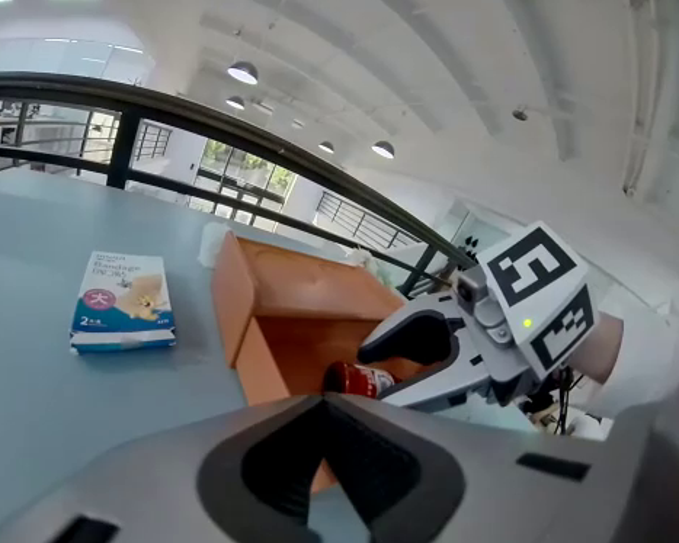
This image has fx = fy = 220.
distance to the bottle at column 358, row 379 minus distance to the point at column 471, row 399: -5.9 in
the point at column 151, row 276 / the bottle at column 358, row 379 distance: 9.4 in
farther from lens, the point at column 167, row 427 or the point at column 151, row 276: the point at column 151, row 276
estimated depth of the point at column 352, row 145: 204.7 in
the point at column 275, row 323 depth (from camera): 7.4 in
